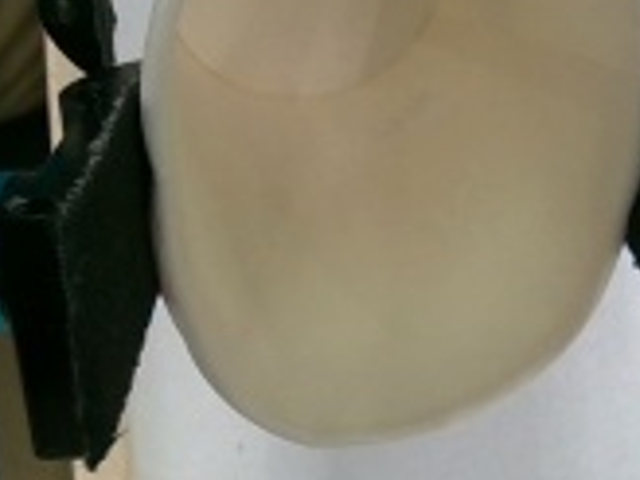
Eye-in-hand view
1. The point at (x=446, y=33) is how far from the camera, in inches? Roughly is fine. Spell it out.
Six inches.
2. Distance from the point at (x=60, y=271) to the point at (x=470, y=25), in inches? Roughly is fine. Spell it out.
Four inches.
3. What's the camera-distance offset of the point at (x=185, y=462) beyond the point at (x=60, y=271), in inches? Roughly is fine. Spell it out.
Six inches.
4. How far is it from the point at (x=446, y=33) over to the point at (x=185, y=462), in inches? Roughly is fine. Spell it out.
Six inches.
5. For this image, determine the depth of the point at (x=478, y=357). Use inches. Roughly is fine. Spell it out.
Five inches.
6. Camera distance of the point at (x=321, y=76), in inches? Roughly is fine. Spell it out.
Six inches.
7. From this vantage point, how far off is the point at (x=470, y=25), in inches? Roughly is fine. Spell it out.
Six inches.
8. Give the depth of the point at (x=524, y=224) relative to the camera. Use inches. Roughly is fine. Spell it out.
Five inches.
